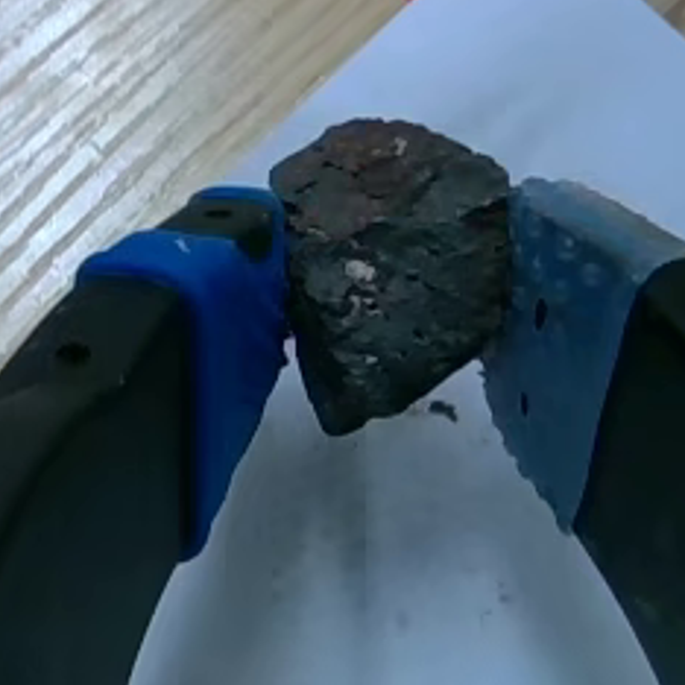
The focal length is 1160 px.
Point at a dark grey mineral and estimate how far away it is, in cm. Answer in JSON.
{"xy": [393, 209], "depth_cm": 11.9}
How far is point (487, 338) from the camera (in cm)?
12.7
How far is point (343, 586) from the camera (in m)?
0.127
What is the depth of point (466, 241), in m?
0.120
